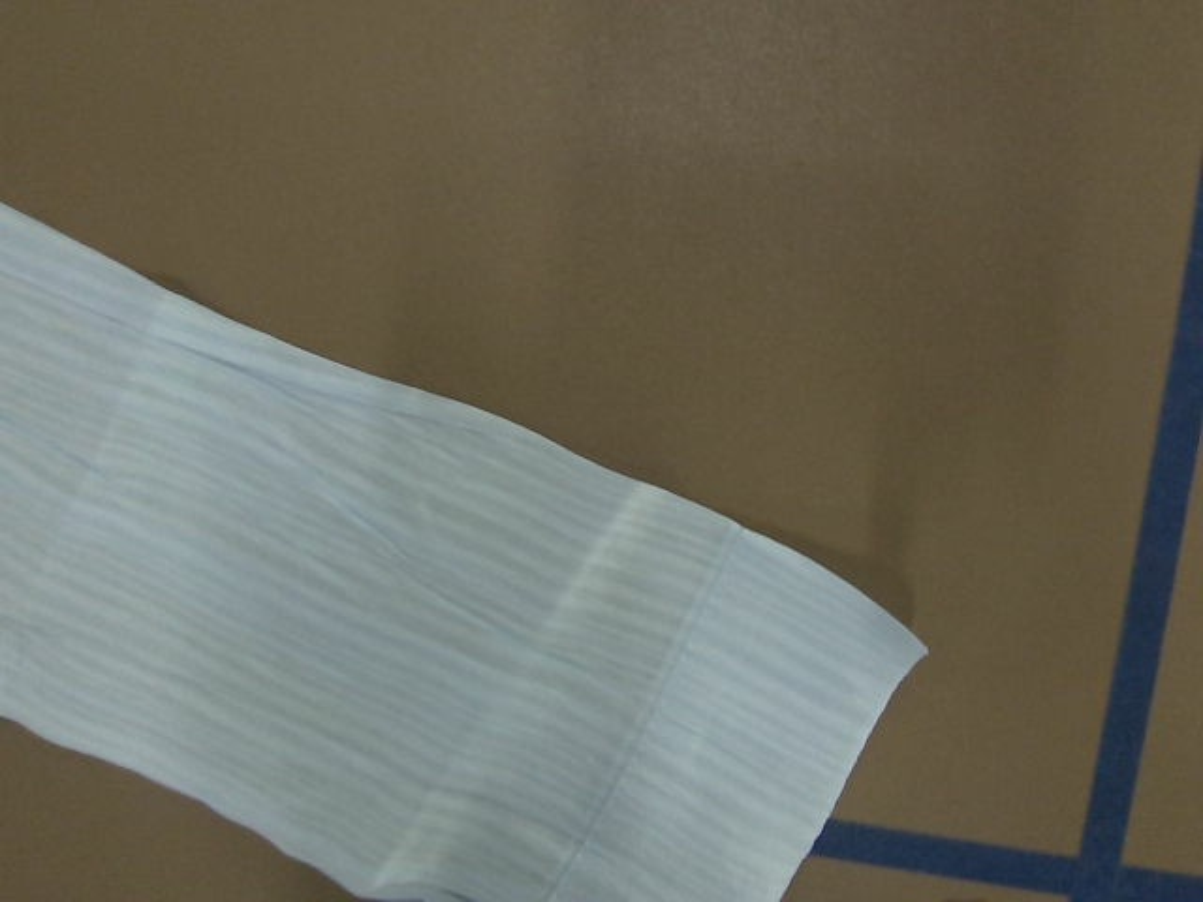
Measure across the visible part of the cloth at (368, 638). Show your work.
Physical span ≈ 12.2 cm
Opposite edges: (278, 844), (471, 408)
Span in pixels = √((471 − 278)² + (844 − 408)²) = 477 px
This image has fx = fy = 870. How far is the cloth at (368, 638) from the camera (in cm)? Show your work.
Distance from the camera = focal length × physical span ÷ span in pixels = 870 × 12.2 ÷ 477 = 22.3 cm
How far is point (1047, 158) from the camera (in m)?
0.201
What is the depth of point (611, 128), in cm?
20.8
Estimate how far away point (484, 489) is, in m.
0.214
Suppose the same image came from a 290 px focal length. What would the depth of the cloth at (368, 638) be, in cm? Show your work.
Distance from the camera = focal length × physical span ÷ span in pixels = 290 × 12.2 ÷ 477 = 7.4 cm
